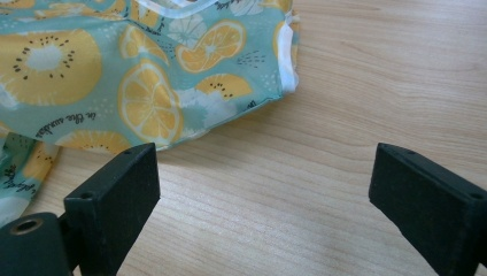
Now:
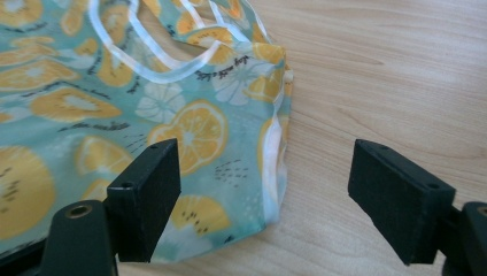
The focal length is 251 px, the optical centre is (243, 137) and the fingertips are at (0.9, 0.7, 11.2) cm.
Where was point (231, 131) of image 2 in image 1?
[249, 34]
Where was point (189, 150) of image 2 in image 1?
[212, 54]
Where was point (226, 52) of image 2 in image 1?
out of view
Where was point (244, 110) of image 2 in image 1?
[259, 17]
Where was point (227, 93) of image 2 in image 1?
[245, 10]
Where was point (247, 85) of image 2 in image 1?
[261, 0]
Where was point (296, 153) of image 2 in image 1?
[306, 74]
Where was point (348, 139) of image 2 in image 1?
[352, 63]
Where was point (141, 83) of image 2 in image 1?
[166, 22]
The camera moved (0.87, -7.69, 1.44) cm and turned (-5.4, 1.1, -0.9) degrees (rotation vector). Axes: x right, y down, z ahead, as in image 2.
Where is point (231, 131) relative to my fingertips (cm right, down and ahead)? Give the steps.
In image 1: (249, 34)
Lens distortion: small
Without the rotation = (249, 34) rotated by (5.4, -1.1, 0.9) degrees = (246, 5)
Parallax in y = 5 - 131 = -126 px
Pixels from centre = 5 - 137 = -132 px
Depth = (focal length * move down - pixels from centre * move ahead) / parallax = (251 * (-7.69) - (-132) * 1.44) / (-126) = (-1930.19 - (-190.08)) / (-126) = -1740.11 / (-126) = 13.8 cm
Right of the camera = (x - centre x) * depth / focal length = (231 - 243) * 13.8 / 251 = -0.7 cm
Down from the camera = (y - centre y) * depth / focal length = (131 - 137) * 13.8 / 251 = -0.3 cm
From the fingertips = (right, down, depth) - fingertips = (-0.7, -0.3, 13.8) - (0.9, 0.7, 11.2) = (-1.6, -1.0, 2.6) cm
Is that point where the fingertips would close? no
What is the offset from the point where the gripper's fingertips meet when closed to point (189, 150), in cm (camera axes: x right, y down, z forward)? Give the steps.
In image 1: (212, 54)
Lens distortion: small
Without the rotation = (212, 54) rotated by (5.4, -1.1, 0.9) degrees = (207, 26)
Parallax in y = 26 - 150 = -124 px
Pixels from centre = 26 - 137 = -111 px
Depth = (focal length * move down - pixels from centre * move ahead) / parallax = (251 * (-7.69) - (-111) * 1.44) / (-124) = (-1930.19 - (-159.84)) / (-124) = -1770.35 / (-124) = 14.3 cm
Right of the camera = (x - centre x) * depth / focal length = (189 - 243) * 14.3 / 251 = -3.1 cm
Down from the camera = (y - centre y) * depth / focal length = (150 - 137) * 14.3 / 251 = 0.7 cm
From the fingertips = (right, down, depth) - fingertips = (-3.1, 0.7, 14.3) - (0.9, 0.7, 11.2) = (-4.0, 0.0, 3.1) cm
Is that point where the fingertips would close? no
